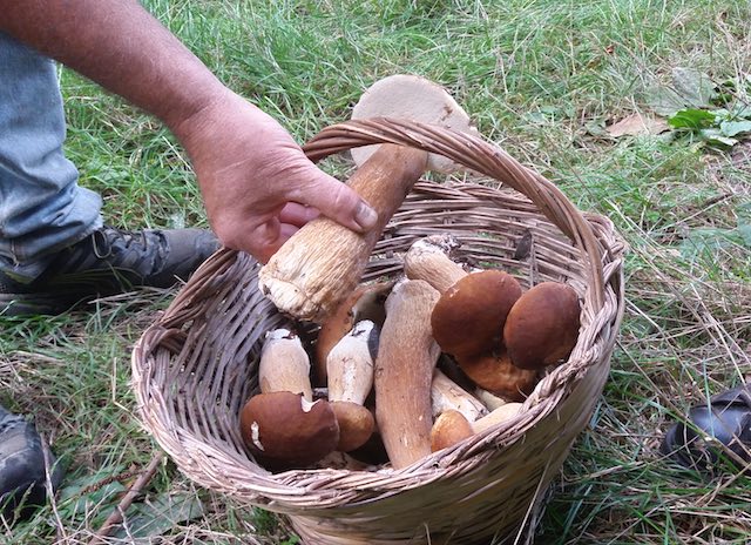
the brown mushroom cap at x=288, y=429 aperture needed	8.0 cm
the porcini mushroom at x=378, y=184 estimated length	22.7 cm
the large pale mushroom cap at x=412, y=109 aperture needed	11.0 cm
